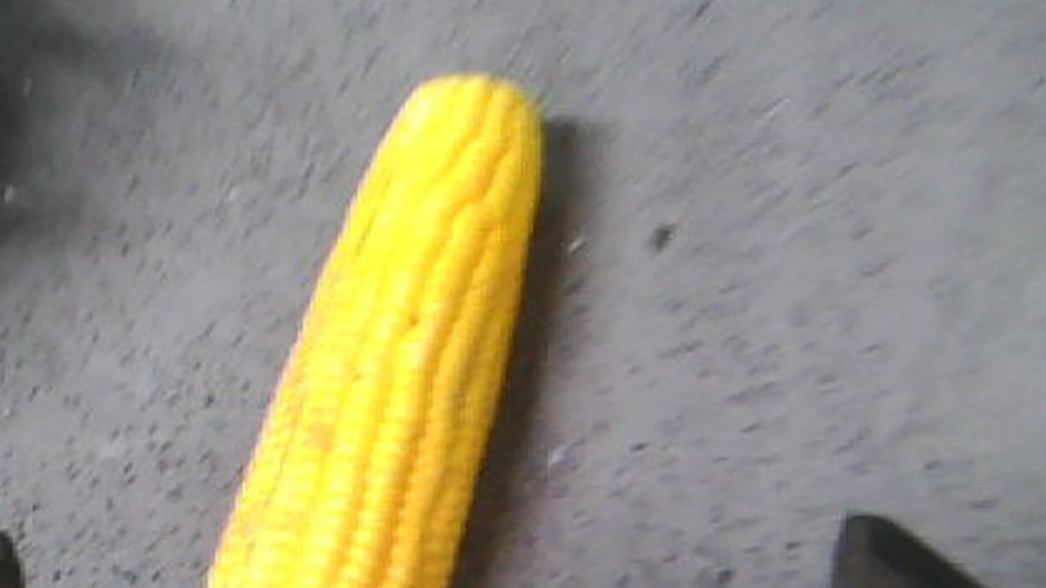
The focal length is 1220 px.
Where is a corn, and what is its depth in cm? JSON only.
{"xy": [331, 566], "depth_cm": 25.3}
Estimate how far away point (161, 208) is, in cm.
35.7
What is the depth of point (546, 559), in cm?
29.0
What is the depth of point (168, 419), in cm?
32.7
